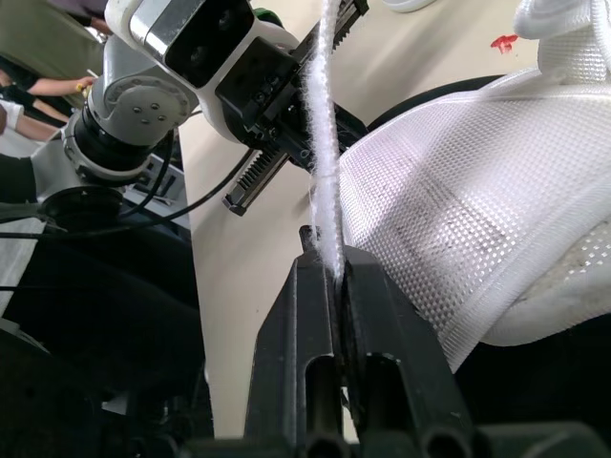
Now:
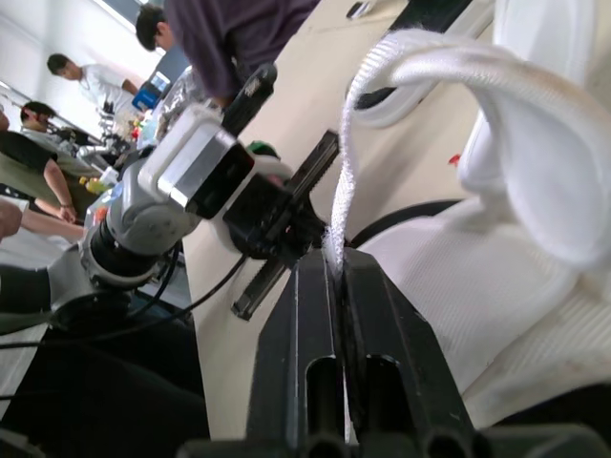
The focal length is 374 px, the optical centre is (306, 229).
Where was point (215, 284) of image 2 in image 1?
[212, 188]
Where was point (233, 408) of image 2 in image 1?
[225, 310]
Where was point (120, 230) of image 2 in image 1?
[103, 113]
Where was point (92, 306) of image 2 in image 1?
[80, 200]
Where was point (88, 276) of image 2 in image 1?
[73, 167]
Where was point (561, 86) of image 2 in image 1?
out of view
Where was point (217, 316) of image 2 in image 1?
[213, 220]
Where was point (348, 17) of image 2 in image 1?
out of view
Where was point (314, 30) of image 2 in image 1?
out of view
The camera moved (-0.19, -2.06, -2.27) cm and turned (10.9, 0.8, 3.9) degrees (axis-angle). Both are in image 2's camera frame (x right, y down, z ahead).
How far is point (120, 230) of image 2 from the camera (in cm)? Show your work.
Match in image 1: (103, 113)
Lens distortion: small
With the camera's turn undone = (103, 113) rotated by (-10.9, -0.8, -3.9) degrees = (99, 200)
Parallax in y = 200 - 230 = -30 px
Pixels from centre = 200 - 229 = -29 px
Depth = (focal length · move down - pixels from centre · move ahead) / parallax = (374 · (-2.06) - (-29) · (-2.27)) / (-30) = (-770.44 - 65.83) / (-30) = -836.27 / (-30) = 27.9 cm
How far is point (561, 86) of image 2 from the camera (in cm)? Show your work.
Match in image 1: out of view, so can't triangulate
Estimated depth ≈ 6.5 cm
